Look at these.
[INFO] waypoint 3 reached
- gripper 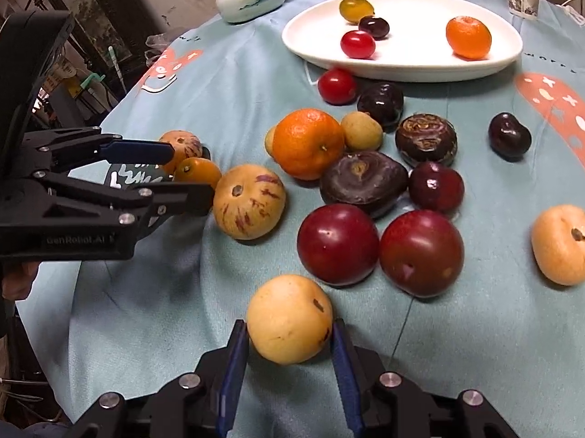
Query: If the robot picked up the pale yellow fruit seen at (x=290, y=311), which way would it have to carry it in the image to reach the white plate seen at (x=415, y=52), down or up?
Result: up
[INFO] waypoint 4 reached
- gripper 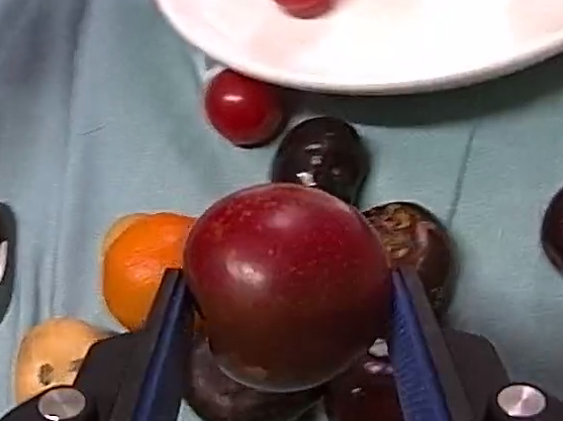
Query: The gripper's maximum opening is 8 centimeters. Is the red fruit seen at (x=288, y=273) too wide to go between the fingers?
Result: no
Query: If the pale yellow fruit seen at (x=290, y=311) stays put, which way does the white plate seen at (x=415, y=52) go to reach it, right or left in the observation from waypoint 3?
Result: left
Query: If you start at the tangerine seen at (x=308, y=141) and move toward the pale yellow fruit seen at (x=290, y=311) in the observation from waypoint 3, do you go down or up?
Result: down
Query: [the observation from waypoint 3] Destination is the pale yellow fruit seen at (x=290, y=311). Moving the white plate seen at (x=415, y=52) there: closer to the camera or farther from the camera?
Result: closer
